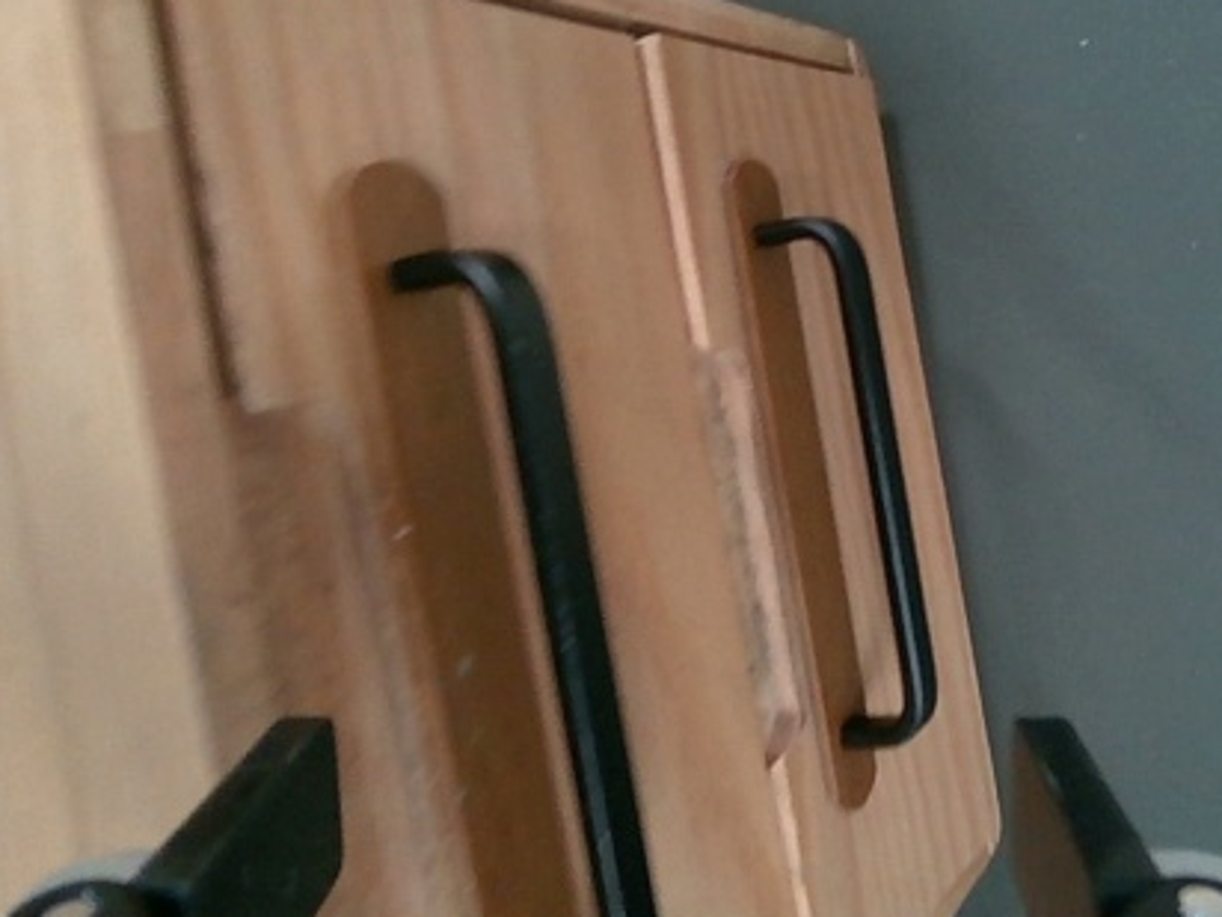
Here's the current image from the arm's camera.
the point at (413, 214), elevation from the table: 27.0 centimetres.
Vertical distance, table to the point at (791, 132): 9.2 centimetres.
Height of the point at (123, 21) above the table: 32.6 centimetres.
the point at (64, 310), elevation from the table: 33.7 centimetres.
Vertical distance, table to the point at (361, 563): 30.1 centimetres.
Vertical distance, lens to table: 44.7 centimetres.
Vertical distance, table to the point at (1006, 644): 0.0 centimetres.
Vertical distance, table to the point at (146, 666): 33.9 centimetres.
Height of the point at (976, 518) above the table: 0.0 centimetres.
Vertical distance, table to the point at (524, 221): 23.5 centimetres.
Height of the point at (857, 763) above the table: 12.8 centimetres.
